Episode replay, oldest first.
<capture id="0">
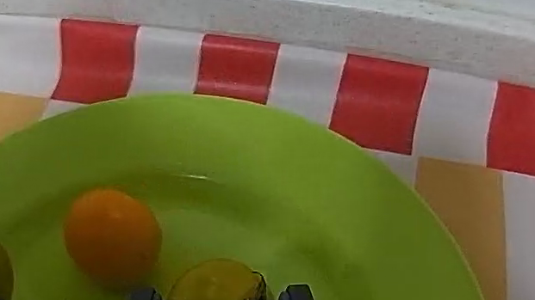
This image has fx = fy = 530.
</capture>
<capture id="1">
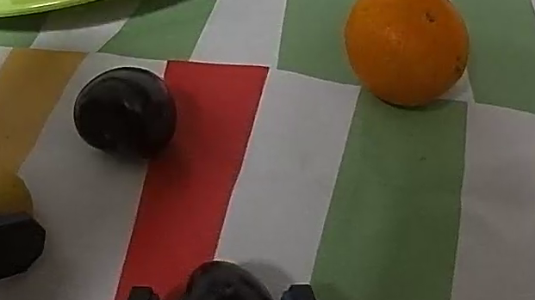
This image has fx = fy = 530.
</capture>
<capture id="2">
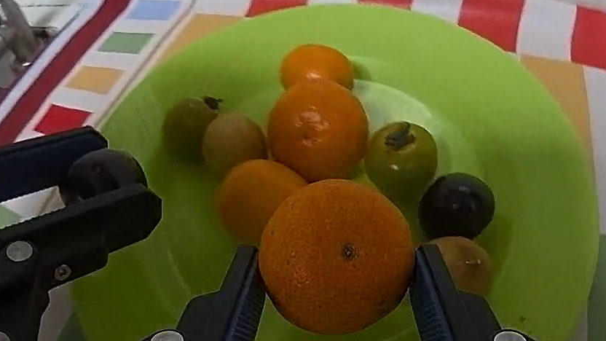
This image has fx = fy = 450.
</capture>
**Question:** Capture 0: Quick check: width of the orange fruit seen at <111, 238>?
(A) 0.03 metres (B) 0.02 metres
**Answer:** (A) 0.03 metres

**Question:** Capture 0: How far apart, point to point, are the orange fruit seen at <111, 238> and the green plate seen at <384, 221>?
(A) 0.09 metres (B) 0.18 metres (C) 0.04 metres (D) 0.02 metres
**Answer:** (A) 0.09 metres

